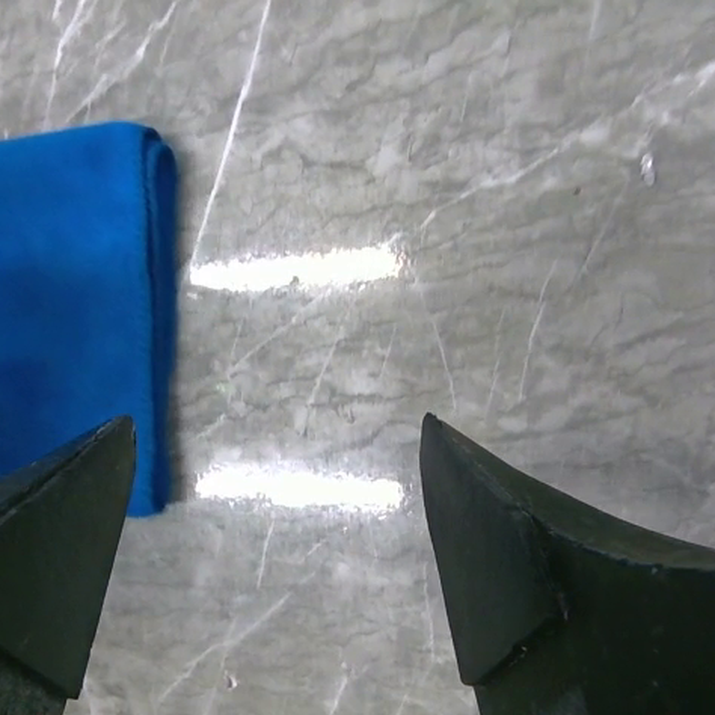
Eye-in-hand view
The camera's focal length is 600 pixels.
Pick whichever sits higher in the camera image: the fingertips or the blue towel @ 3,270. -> In the camera image, the blue towel @ 3,270 appears higher than the fingertips.
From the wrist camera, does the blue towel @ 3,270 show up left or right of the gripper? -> It's left for the blue towel @ 3,270.
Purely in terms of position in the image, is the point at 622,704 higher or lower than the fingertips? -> The point at 622,704 is lower in the image.
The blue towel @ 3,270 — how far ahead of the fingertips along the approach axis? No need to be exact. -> Around 14 centimetres forward.
